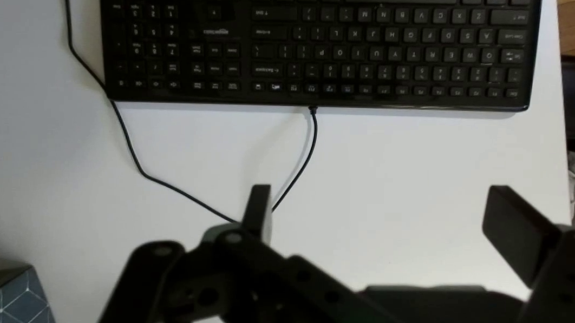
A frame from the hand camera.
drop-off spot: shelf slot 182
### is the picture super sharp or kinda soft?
it's kinda soft, with the small details a bit blurry.

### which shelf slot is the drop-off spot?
it's shelf slot 182.

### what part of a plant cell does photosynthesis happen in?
it happens in the chloroplasts.

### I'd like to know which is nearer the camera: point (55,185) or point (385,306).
point (385,306)

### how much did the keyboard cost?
i can't tell what it cost just from a photo.

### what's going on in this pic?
a black keyboard sits upside down from the camera's view on a white surface, with a dark cable trailing from it and black gripper parts in the foreground.

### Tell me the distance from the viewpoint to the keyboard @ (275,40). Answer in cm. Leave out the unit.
41.6

